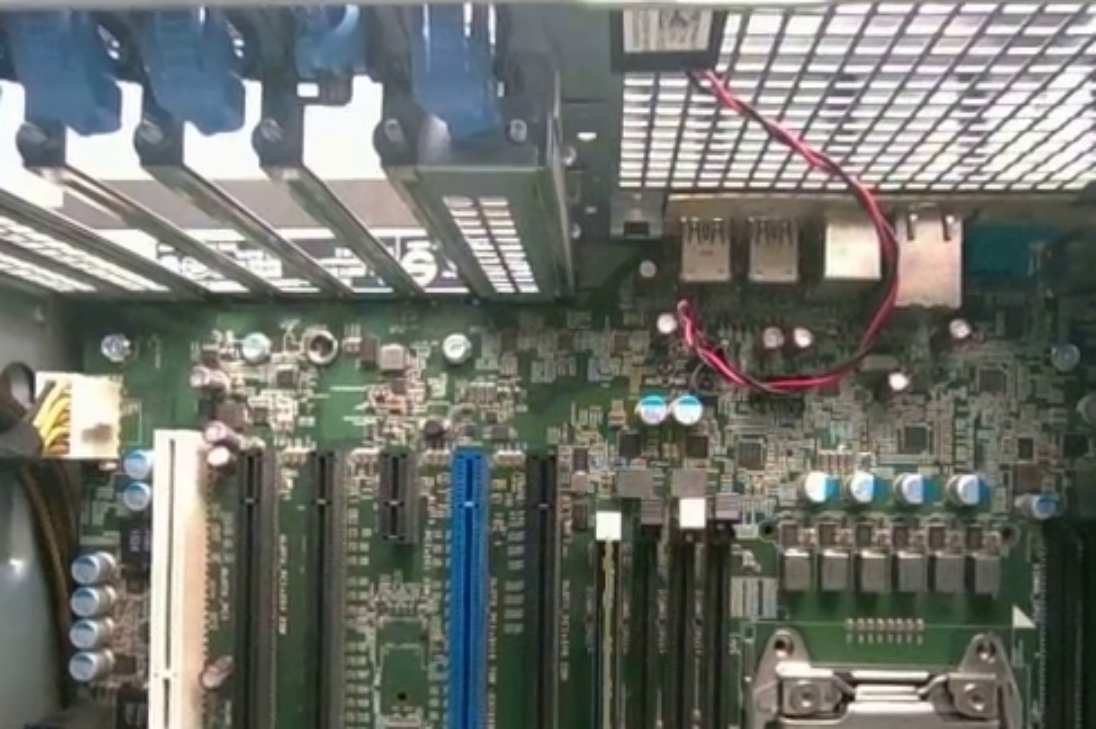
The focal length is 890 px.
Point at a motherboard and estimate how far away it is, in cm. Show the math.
Pixel: (462, 556)
Opposite edges: (98, 628), (1045, 592)
Size in the image = sqrt((1045 - 98)**2 + (628 - 592)**2) = 948 px
Actual size ~ 27.3 cm
Depth = focal length * actual size / size in the image = 890 * 27.3 / 948 = 25.6 cm
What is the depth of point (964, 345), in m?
0.25
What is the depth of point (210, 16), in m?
0.13
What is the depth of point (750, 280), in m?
0.24
